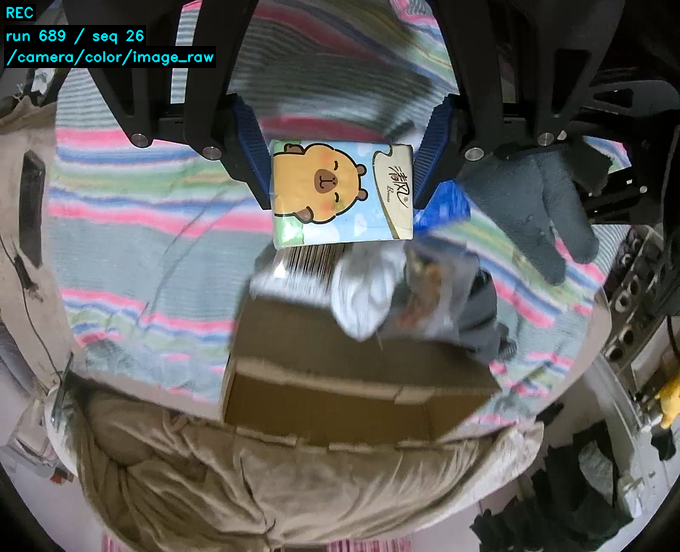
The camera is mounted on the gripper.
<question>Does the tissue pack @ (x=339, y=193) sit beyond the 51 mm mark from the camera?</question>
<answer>yep</answer>
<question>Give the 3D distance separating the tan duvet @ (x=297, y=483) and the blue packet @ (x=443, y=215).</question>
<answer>approximately 490 mm</answer>
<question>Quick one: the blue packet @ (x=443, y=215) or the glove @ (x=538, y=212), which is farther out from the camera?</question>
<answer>the blue packet</answer>
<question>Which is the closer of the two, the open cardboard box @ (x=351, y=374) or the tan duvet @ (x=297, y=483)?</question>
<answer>the open cardboard box</answer>
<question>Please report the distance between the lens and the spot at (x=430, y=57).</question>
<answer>approximately 154 mm</answer>
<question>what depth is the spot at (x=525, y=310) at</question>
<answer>approximately 229 mm</answer>
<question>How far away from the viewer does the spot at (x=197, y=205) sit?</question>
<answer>approximately 158 mm</answer>
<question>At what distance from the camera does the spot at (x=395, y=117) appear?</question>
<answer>approximately 166 mm</answer>
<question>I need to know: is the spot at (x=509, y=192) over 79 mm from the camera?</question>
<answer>yep</answer>
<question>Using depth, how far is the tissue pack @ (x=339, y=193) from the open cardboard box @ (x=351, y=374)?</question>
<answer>approximately 115 mm</answer>
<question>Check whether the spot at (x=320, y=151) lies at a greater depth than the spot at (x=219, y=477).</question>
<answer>nope</answer>
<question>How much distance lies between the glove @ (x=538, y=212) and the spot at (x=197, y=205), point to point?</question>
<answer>approximately 228 mm</answer>
